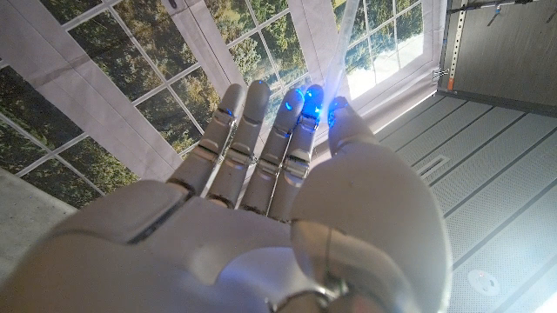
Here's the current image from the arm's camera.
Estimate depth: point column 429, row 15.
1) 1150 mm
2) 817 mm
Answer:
2)
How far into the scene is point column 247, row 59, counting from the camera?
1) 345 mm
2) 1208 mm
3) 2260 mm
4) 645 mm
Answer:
4)
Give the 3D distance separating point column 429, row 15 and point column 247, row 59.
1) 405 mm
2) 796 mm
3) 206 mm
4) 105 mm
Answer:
2)
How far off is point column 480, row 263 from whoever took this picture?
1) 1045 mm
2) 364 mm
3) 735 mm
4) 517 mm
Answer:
1)
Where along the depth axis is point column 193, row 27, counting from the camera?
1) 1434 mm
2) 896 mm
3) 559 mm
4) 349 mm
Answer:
3)
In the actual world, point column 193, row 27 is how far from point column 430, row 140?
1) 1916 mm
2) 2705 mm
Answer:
1)
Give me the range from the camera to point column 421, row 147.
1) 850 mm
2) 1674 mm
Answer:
2)
